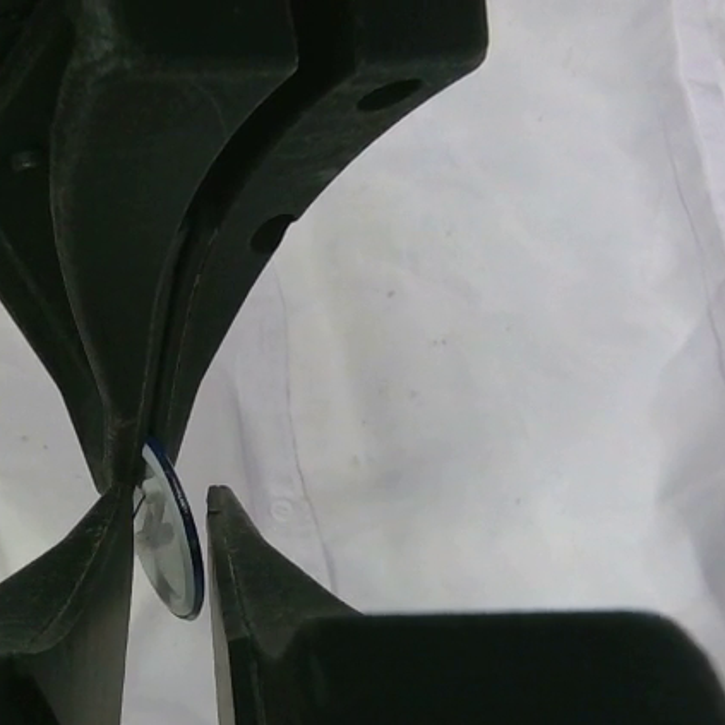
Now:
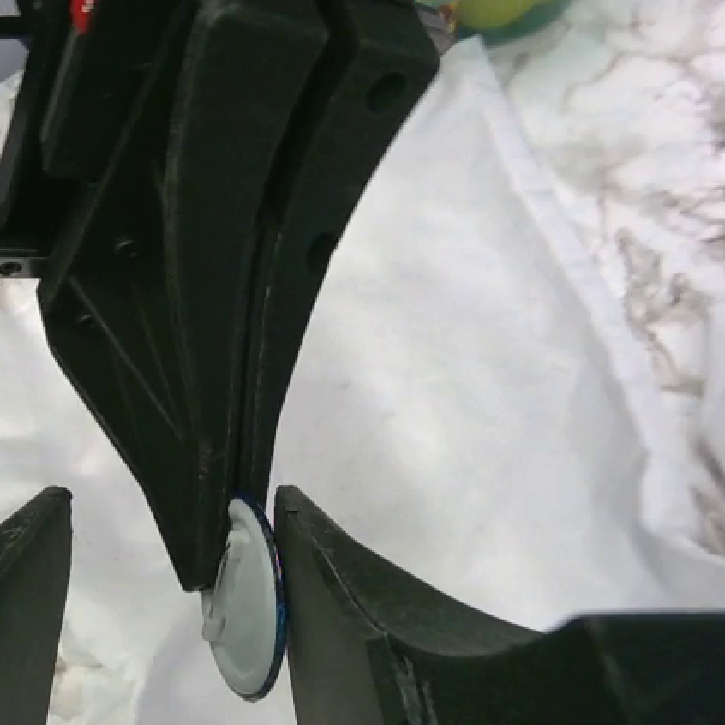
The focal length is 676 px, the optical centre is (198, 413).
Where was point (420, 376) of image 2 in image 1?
[490, 300]
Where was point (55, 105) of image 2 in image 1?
moved
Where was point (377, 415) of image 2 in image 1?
[426, 339]
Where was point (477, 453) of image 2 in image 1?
[538, 411]
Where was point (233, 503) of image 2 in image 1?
moved
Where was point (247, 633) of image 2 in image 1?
moved
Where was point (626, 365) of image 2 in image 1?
out of view
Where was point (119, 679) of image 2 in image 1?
hidden
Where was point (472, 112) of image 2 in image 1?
out of view
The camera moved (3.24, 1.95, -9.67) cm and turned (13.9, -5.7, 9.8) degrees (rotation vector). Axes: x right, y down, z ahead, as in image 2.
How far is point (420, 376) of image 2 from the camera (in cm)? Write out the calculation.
Match in image 1: (490, 300)
Lens distortion: small
Without the rotation = (490, 300) rotated by (-13.9, 5.7, -9.8) degrees = (556, 408)
Parallax in x = 556 - 420 = 136 px
Pixels from centre = 556 - 198 = 358 px
Depth = (focal length * move right - pixels from centre * move ahead) / parallax = (676 * 3.24 - 358 * (-9.67)) / 136 = (2190.24 - (-3461.86)) / 136 = 5652.1 / 136 = 41.6 cm
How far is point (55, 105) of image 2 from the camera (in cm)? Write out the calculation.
Match in image 1: it moved, so can't triangulate
Depth ~ 12.2 cm
